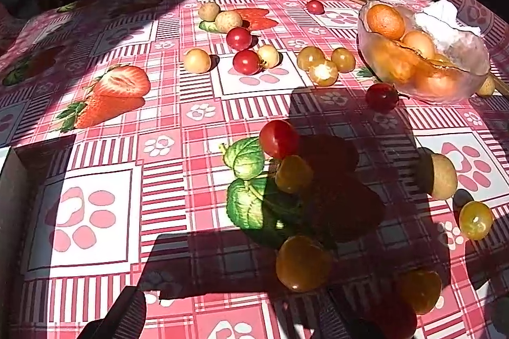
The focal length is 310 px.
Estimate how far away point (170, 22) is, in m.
0.317
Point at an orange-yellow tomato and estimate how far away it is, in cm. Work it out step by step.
Location: (303, 264)
Opposite edges: (290, 289), (314, 241)
Size in the image = sqrt((314 - 290)**2 + (289 - 241)**2) = 54 px
Actual size ~ 2.3 cm
Depth = focal length * actual size / size in the image = 310 * 2.3 / 54 = 13.2 cm
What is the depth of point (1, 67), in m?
0.320
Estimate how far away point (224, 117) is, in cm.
20.6
